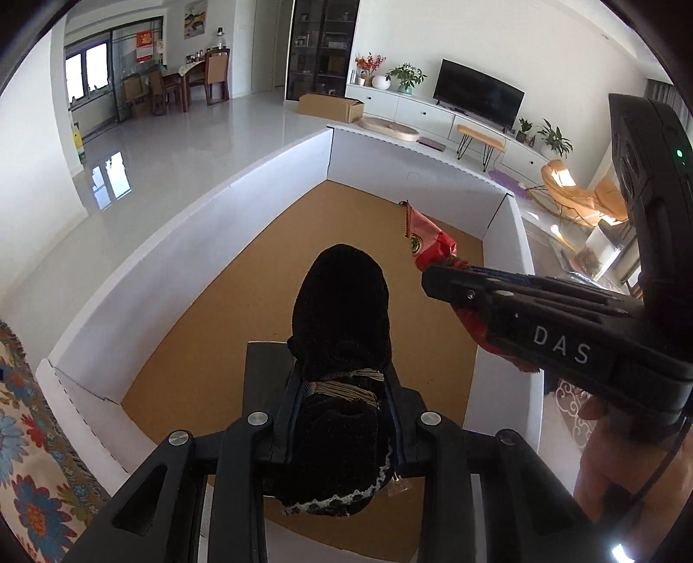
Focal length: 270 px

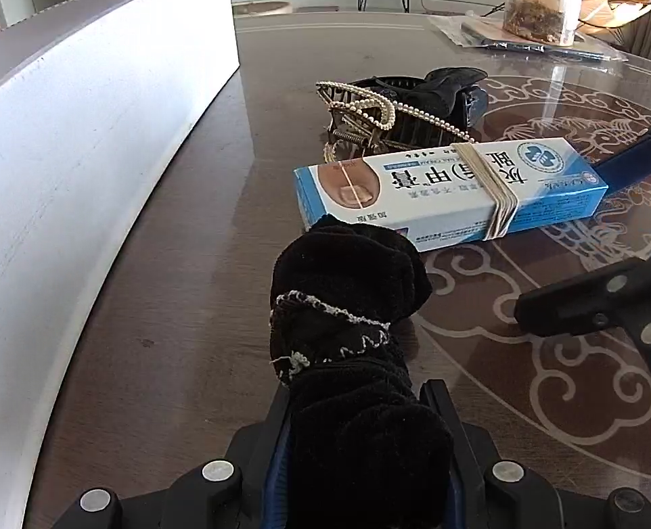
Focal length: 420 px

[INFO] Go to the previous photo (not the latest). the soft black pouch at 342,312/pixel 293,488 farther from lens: soft black pouch at 342,312
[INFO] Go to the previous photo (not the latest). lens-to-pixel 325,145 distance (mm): 359
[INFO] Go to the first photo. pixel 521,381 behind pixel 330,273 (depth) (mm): 37
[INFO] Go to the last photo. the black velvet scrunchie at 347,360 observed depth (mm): 101
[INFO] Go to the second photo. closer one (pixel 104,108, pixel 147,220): pixel 104,108
